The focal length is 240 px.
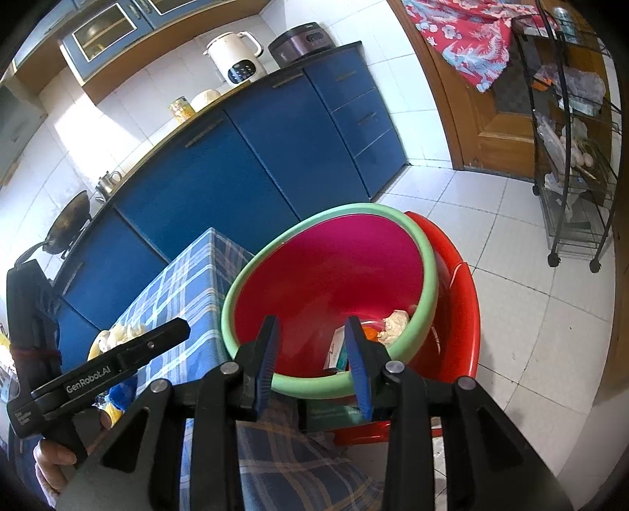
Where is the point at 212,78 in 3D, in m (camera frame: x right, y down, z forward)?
(-0.540, -0.973, 0.938)

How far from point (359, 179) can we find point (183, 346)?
102.5cm

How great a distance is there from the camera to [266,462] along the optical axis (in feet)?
0.483

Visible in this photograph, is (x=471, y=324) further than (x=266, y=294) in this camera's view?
No

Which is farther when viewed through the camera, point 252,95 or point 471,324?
point 252,95

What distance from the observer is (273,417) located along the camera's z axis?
0.710ft

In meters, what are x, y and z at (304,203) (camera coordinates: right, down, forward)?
(-0.033, -0.225, 0.941)

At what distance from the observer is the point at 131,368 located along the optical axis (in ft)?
0.332

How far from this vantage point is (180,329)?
0.157 meters

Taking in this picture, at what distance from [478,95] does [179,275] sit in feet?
3.946

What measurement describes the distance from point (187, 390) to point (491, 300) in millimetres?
795

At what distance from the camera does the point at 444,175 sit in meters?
1.069

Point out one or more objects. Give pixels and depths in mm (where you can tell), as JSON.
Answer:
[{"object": "crumpled paper wad", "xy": [395, 326], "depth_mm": 366}, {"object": "black wire rack", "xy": [565, 156]}, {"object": "crumpled tissue", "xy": [126, 334], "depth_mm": 271}, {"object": "red stool", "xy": [460, 315], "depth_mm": 197}, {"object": "blue plaid table", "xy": [185, 283], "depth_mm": 365}, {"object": "white medicine box", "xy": [336, 348], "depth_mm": 425}]

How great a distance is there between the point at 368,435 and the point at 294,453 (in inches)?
7.99

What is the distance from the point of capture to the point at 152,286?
46.8 cm

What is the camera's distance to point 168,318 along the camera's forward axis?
32.5 cm

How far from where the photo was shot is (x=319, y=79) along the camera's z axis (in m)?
0.788

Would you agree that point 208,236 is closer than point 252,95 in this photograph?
Yes
